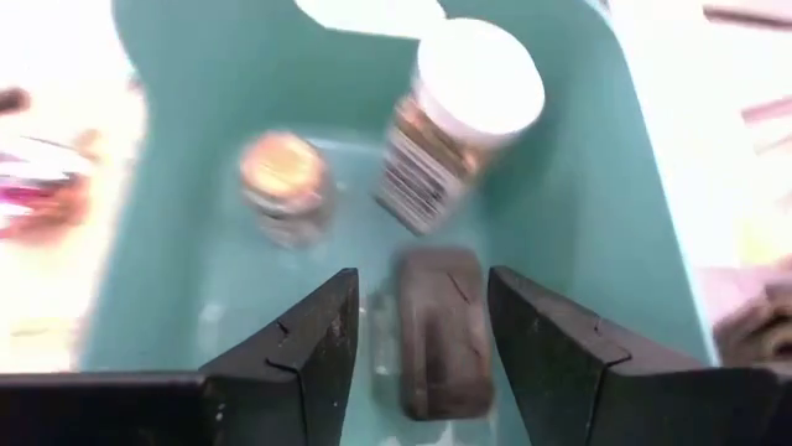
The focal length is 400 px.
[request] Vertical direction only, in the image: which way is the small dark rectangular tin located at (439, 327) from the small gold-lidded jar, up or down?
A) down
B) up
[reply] A
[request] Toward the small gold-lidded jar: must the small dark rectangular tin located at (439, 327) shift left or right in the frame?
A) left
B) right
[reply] A
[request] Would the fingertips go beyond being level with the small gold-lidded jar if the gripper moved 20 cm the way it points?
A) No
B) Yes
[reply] B
